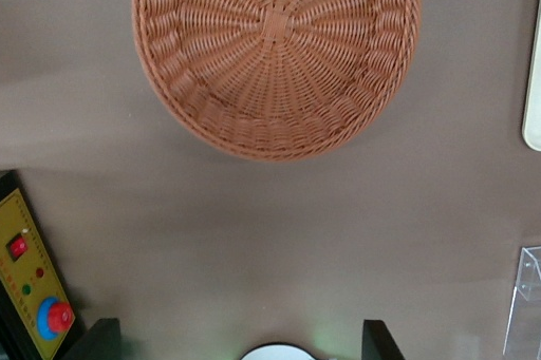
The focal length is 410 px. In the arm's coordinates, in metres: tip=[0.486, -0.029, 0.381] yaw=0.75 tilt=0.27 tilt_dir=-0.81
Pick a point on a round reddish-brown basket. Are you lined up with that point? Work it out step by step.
Round reddish-brown basket: at (276, 41)
Spot straight below the gripper: (262, 108)
Gap right in the image: about 0.018 m
Gap up in the image: about 0.076 m
Image right, in the arm's axes = (cos(yaw), sin(yaw)) = (cos(0.75), sin(0.75)) = (0.732, 0.682)
Image up, in the arm's axes = (-sin(yaw), cos(yaw)) = (-0.682, 0.732)
Move = gap right * image right + gap up * image up = 0.018 * (0.732, 0.682) + 0.076 * (-0.682, 0.732) = (-0.039, 0.068) m
Goal = tip + move = (0.486, -0.029) + (-0.039, 0.068) = (0.447, 0.039) m
Distance to move = sqrt((-0.039)^2 + 0.068^2) = 0.078 m
Lined up (within 0.02 m)? 0.078 >= 0.02, so no
